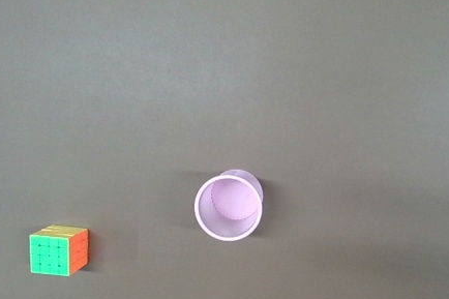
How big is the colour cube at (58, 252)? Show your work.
True size: about 7.6 cm
Endpoints: (57, 274), (60, 225)
Apparent size = sqrt((60 - 57)^2 + (274 - 225)^2) = 49 px
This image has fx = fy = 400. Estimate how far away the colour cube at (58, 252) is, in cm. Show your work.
Depth = focal length * true size / apparent size = 400 * 7.6 / 49 = 62.0 cm
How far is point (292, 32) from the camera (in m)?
0.58
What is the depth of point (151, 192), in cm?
62.9
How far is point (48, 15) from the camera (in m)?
0.58
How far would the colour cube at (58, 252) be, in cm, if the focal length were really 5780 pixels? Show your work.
Depth = focal length * true size / apparent size = 5780 * 7.6 / 49 = 896.5 cm
